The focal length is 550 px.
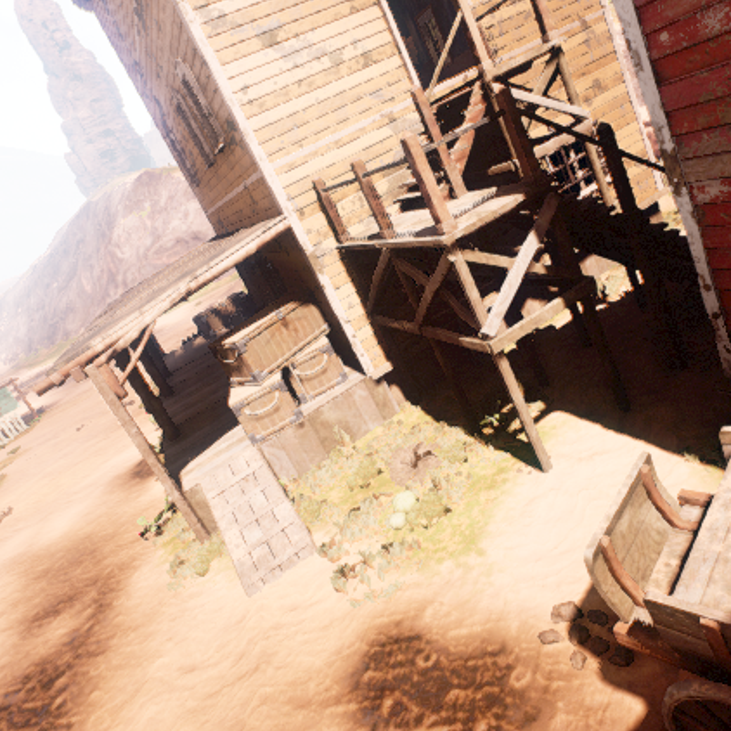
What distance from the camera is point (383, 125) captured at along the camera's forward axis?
9505 mm

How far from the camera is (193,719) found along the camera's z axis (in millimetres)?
6466

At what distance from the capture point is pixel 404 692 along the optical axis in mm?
5525

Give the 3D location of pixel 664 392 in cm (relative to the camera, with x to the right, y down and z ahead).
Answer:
(410, 35, 750)

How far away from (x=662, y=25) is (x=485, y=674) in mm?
5730

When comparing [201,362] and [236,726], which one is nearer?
[236,726]

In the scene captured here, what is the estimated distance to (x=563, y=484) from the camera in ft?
22.6

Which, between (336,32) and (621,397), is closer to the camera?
(621,397)

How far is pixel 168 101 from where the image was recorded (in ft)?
42.8

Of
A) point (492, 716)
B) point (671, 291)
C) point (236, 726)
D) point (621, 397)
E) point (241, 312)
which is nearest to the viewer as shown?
point (492, 716)

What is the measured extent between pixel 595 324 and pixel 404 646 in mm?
4421

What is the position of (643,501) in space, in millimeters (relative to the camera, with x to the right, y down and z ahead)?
(2184, 1051, 4368)

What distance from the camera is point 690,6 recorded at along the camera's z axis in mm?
3830

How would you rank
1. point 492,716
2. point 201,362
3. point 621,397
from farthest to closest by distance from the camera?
point 201,362, point 621,397, point 492,716

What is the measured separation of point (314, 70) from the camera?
8.92 metres

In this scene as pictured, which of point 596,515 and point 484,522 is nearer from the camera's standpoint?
point 596,515

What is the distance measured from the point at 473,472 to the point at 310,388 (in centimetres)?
375

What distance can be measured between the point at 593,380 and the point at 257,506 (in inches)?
220

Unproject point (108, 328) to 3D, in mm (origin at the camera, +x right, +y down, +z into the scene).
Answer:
(-4247, -649, 9324)

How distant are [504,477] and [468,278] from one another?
2.87 meters

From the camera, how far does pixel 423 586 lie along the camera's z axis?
6.55 meters

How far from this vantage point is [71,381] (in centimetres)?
3464

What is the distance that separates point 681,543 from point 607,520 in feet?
2.48
